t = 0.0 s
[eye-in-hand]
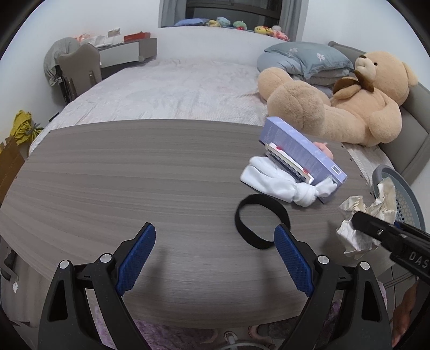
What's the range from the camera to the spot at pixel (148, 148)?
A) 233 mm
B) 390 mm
A) 233 mm
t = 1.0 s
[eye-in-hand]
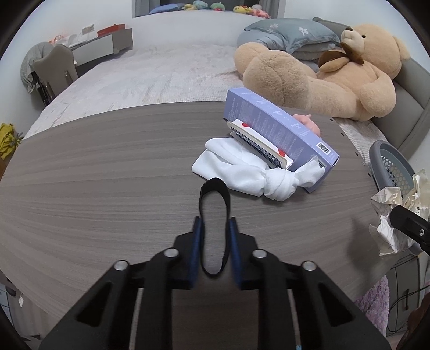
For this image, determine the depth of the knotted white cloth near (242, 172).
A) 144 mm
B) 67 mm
A) 144 mm
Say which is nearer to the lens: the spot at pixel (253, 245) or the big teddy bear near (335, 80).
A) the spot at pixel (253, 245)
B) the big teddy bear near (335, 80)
A) the spot at pixel (253, 245)
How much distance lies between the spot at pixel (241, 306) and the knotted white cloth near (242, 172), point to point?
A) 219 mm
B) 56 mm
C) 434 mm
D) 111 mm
D) 111 mm
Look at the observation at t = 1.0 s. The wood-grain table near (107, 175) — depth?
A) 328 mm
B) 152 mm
B) 152 mm
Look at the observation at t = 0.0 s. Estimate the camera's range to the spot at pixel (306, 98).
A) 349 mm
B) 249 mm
A) 349 mm
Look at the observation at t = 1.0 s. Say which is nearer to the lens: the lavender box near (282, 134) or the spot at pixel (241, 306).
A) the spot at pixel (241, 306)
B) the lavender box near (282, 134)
A) the spot at pixel (241, 306)
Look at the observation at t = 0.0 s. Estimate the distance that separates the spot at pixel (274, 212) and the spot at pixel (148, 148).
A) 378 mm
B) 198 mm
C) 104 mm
B) 198 mm
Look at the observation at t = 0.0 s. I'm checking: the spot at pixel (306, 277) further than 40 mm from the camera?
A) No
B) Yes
B) Yes
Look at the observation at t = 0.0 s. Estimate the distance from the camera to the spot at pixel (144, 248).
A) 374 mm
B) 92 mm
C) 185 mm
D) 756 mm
B) 92 mm
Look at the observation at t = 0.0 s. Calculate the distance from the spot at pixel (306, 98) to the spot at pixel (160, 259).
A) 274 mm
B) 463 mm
B) 463 mm
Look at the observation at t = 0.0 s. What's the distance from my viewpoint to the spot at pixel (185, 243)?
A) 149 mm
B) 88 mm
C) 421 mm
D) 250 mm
A) 149 mm
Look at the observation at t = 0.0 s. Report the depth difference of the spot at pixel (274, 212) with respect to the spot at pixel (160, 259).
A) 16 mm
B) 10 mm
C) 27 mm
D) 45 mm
D) 45 mm
